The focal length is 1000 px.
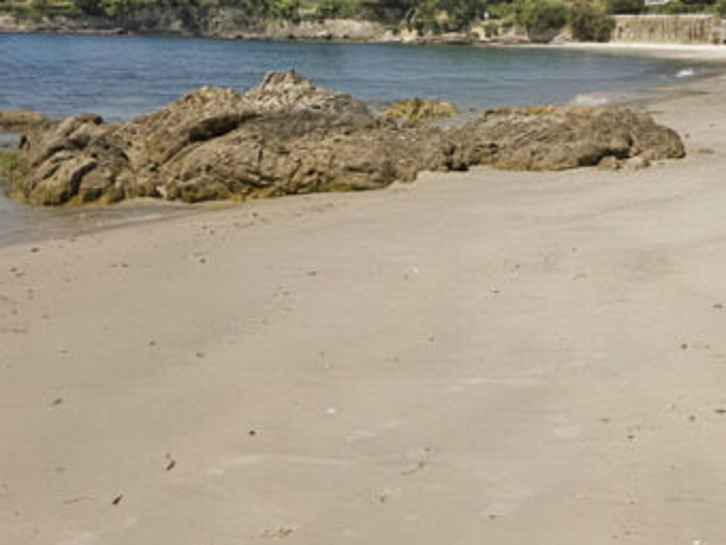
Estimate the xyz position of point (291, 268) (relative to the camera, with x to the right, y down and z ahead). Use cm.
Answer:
(-59, -4, 837)

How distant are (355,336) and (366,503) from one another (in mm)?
2224

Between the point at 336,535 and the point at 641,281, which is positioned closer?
the point at 336,535

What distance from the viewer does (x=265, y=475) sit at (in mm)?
4467

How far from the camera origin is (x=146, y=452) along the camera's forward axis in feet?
15.6

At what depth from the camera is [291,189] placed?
43.8 ft

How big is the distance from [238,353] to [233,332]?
18.7 inches

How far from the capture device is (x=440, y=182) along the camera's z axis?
44.4ft

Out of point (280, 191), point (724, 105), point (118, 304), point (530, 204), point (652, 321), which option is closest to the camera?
point (652, 321)

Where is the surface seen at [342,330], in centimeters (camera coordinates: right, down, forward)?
(-13, 36, 649)

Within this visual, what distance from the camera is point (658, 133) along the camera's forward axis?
15.1m

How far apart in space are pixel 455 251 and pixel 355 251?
0.91 metres

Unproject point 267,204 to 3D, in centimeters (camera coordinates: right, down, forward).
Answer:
(-120, -88, 1272)

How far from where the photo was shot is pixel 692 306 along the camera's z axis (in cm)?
656

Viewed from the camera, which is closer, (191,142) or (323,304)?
(323,304)

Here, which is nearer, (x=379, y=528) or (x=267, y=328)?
(x=379, y=528)

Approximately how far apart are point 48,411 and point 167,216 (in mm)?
6826

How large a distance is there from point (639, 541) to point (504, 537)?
1.64 feet

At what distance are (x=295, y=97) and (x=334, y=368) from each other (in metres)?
9.97

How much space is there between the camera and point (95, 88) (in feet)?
122

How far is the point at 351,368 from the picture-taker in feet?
18.9

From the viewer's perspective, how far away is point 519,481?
430 cm

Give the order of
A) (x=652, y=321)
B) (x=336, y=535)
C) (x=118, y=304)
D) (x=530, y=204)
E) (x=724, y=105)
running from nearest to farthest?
1. (x=336, y=535)
2. (x=652, y=321)
3. (x=118, y=304)
4. (x=530, y=204)
5. (x=724, y=105)
